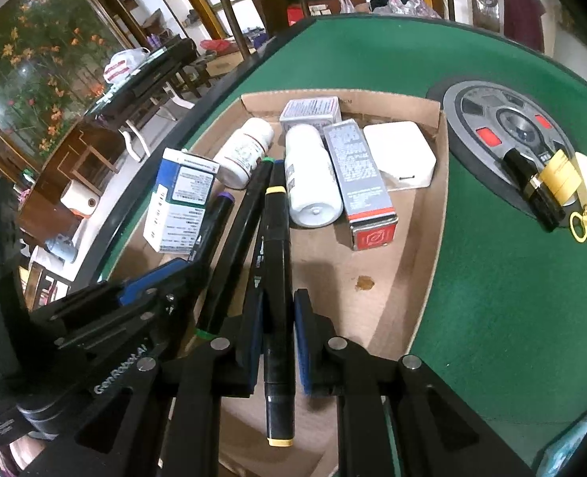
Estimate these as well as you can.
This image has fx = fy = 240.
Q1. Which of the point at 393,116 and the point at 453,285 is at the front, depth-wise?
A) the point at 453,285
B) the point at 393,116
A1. A) the point at 453,285

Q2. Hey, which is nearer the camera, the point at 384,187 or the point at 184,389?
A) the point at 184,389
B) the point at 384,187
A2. A) the point at 184,389

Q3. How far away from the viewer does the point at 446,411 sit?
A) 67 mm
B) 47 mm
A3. B) 47 mm

